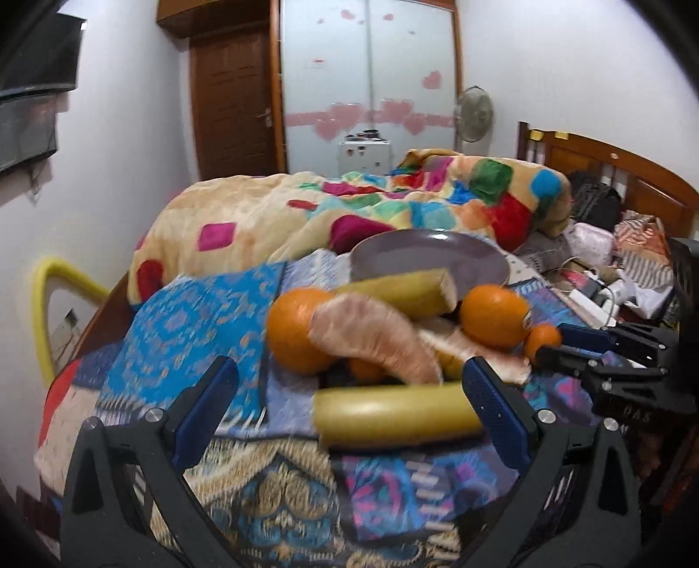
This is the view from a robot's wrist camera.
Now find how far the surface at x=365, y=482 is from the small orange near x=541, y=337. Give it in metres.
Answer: 0.164 metres.
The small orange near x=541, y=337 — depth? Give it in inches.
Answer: 6.7 inches.
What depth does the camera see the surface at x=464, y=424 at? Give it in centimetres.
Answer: 12.6 centimetres.
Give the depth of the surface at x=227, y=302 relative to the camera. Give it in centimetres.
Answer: 26.6 centimetres.
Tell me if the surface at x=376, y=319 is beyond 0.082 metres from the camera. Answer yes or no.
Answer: Yes.
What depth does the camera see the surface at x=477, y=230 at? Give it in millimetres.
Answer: 587 millimetres.
